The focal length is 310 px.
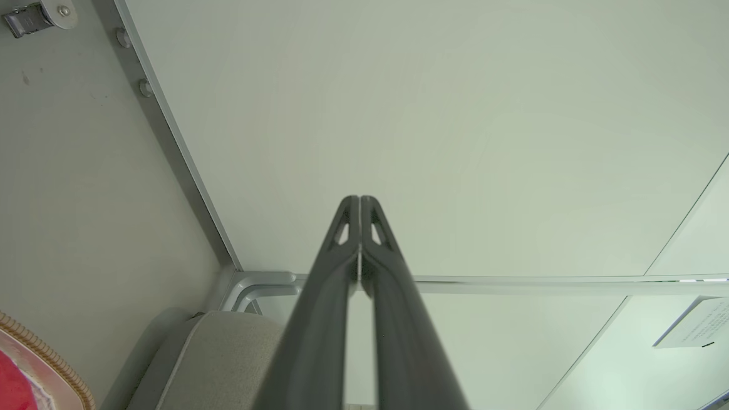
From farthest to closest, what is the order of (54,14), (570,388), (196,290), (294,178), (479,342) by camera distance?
(570,388)
(479,342)
(196,290)
(294,178)
(54,14)

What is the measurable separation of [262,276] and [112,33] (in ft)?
2.300

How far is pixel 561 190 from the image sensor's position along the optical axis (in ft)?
2.195

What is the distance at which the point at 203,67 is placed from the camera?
21.01 inches

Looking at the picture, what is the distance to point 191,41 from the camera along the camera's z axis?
0.503 m

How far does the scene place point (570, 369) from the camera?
1.186 meters

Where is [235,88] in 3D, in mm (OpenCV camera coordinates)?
(-247, -224, 559)

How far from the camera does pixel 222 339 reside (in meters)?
0.615

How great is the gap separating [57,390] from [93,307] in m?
0.210

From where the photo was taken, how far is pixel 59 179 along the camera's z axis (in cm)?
44.8

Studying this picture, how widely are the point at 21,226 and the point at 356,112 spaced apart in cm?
55.8

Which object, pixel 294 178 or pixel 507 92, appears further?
pixel 294 178

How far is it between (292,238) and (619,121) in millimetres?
757

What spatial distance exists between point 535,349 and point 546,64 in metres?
1.008

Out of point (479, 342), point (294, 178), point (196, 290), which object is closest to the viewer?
point (294, 178)

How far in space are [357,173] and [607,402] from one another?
5.317 ft

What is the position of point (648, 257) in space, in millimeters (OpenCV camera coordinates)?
(729, 135, 791)

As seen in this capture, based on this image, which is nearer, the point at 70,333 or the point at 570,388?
the point at 70,333

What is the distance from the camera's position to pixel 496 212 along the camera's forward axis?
0.729 m

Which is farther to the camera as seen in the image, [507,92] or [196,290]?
[196,290]

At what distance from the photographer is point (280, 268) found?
0.918 meters

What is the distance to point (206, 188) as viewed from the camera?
72.5cm

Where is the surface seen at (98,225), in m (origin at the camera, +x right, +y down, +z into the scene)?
(-0.485, 0.038, 0.520)
